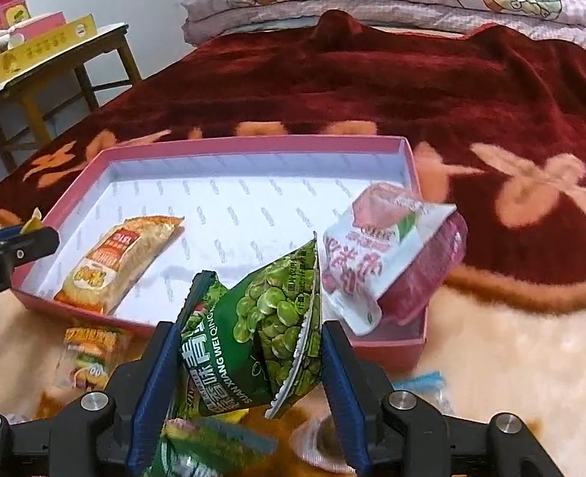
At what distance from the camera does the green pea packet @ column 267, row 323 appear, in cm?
approx. 10.3 cm
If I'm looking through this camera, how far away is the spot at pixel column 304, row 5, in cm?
approx. 86.4 cm
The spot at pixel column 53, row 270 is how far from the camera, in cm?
approx. 25.5 cm
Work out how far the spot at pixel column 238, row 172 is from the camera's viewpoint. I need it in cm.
approx. 30.9 cm
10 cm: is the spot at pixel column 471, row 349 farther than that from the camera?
yes
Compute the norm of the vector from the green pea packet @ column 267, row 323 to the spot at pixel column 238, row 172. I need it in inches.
approx. 8.8 in
